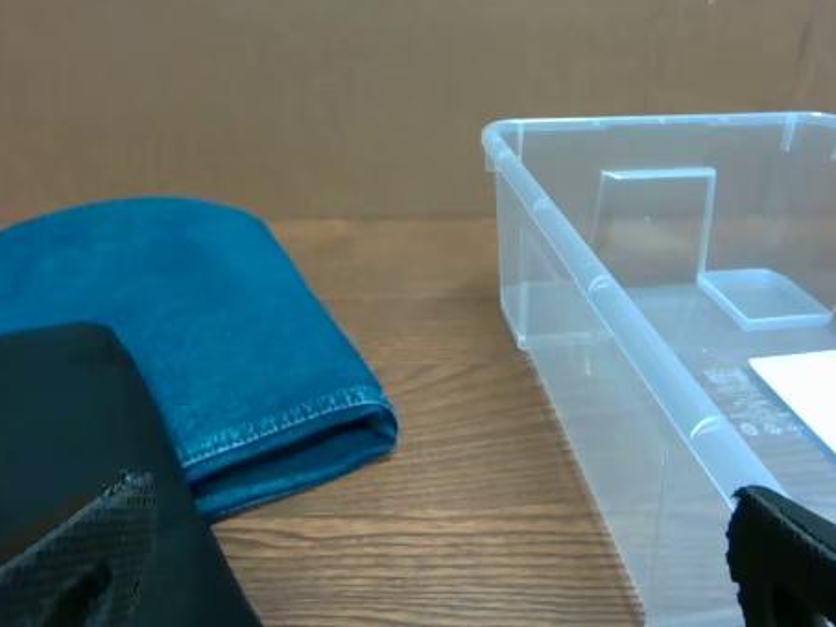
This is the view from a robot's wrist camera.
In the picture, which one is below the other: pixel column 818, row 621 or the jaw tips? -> pixel column 818, row 621
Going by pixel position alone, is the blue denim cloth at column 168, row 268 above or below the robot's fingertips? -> above
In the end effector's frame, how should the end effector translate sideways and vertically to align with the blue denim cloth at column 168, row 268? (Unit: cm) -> left 18.3, down 8.8
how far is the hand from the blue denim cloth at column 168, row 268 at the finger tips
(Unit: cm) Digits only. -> 36.2
